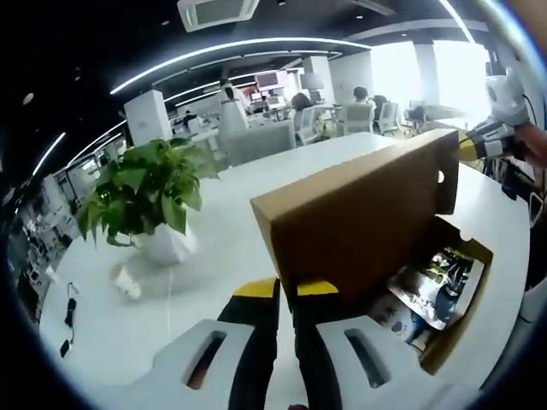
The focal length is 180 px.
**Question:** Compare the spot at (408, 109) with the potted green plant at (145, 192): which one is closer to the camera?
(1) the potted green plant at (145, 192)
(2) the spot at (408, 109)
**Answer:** 1

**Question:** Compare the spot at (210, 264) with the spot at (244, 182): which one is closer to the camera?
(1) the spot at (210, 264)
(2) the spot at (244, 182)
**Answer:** 1

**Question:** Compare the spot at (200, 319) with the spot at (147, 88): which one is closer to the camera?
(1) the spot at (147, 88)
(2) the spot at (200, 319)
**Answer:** 2

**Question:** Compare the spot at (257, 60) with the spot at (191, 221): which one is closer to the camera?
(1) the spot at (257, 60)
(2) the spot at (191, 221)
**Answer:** 2

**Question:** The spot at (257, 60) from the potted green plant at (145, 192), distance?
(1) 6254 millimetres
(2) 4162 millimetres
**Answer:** 1

